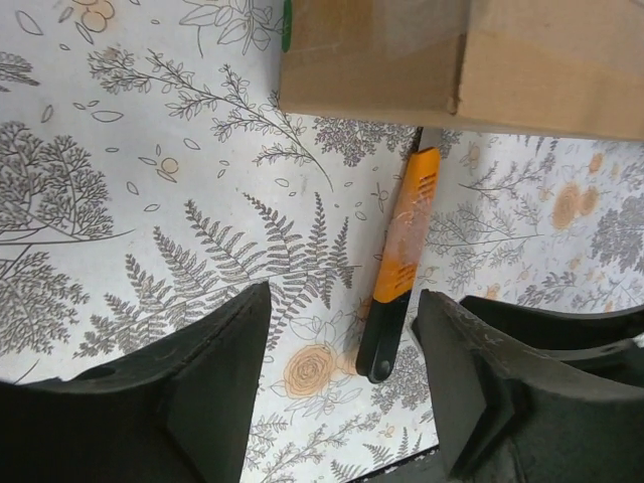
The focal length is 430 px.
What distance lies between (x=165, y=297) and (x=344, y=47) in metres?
0.15

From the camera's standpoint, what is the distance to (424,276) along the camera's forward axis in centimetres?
32.1

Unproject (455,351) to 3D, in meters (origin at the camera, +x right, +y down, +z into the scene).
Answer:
(0.032, 0.027, 0.102)

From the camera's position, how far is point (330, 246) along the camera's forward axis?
0.27 m

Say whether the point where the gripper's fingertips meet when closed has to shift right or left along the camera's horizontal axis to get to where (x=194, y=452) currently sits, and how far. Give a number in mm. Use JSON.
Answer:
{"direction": "left", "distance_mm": 32}

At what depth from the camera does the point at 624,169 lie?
1.435 feet

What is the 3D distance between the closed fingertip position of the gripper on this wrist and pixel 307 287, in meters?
0.12

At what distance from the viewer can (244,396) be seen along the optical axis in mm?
115

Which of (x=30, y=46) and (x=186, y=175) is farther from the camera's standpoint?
(x=186, y=175)

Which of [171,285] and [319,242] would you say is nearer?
[171,285]

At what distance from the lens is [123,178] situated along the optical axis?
0.651ft

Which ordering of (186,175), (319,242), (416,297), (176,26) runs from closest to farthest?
(176,26) → (186,175) → (319,242) → (416,297)

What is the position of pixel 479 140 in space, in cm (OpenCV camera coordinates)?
(11.5, -7.4, 30.9)

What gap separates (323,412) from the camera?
0.31m

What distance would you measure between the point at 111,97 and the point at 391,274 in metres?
0.18

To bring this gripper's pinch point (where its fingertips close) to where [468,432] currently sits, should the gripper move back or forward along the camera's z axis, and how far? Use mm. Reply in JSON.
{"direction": "back", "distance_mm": 56}

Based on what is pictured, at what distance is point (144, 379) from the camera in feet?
0.25

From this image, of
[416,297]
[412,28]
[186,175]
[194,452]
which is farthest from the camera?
[416,297]

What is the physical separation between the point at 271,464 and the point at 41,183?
0.733 feet

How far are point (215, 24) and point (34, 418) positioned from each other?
0.632 feet

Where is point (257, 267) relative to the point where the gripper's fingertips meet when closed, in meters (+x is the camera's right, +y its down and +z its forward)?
(-0.045, -0.006, 0.097)

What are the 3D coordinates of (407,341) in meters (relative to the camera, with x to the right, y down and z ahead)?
(0.067, 0.078, 0.332)

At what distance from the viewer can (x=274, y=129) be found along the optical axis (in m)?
0.23

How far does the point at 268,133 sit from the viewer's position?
22.6cm

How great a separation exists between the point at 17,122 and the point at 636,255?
0.62 meters

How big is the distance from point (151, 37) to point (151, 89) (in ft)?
0.07

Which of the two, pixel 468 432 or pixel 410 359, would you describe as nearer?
pixel 468 432
